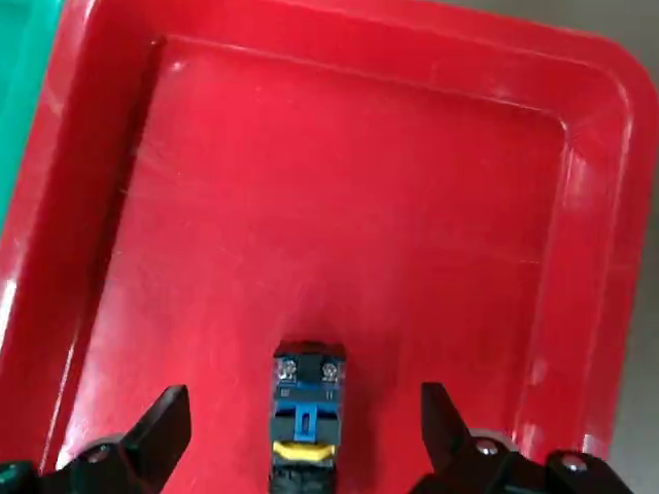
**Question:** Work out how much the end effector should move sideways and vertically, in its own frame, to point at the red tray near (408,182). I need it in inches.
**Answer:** right: 2 in, then up: 3 in

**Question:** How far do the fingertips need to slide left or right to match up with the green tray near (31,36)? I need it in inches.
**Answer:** left: 5 in

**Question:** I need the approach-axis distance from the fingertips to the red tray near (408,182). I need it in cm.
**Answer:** 5 cm

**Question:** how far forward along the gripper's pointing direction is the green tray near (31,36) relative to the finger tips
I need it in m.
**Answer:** 0.03 m

